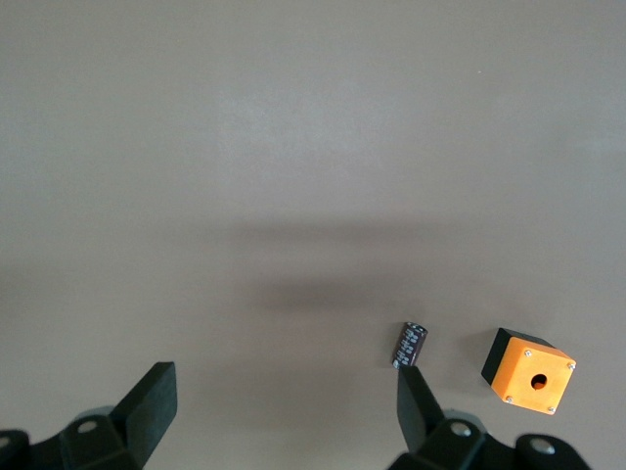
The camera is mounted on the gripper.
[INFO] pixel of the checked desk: checked desk not found
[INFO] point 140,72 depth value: 0.46 m
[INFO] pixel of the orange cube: 529,370
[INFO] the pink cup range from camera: not in the image
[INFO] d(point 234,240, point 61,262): 0.24 m
